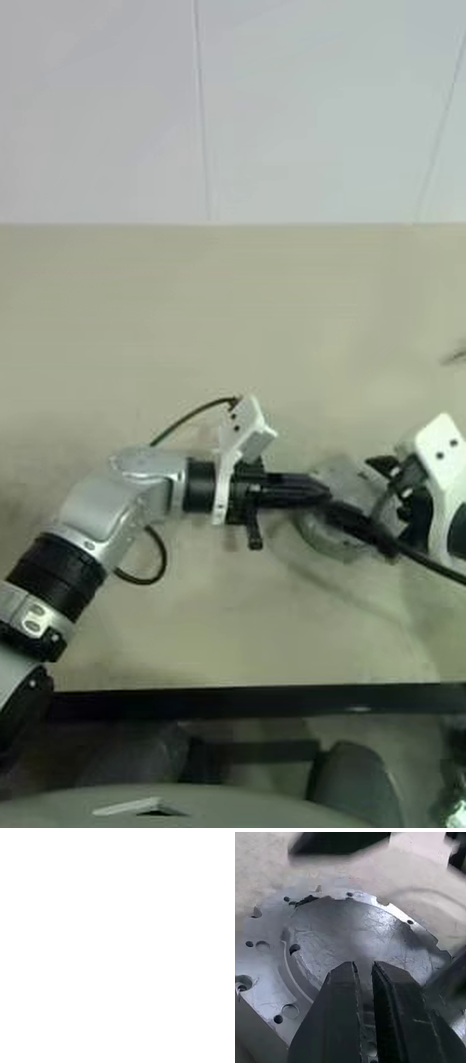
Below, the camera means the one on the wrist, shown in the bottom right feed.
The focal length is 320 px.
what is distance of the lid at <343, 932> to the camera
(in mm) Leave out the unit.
133
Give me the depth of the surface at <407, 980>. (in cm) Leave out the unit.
8.7
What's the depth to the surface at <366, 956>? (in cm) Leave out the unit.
12.8
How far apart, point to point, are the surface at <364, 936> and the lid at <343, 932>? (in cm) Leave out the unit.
0.9
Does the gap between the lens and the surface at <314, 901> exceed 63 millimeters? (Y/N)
Y.
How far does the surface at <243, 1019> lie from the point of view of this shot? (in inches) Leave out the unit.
4.3
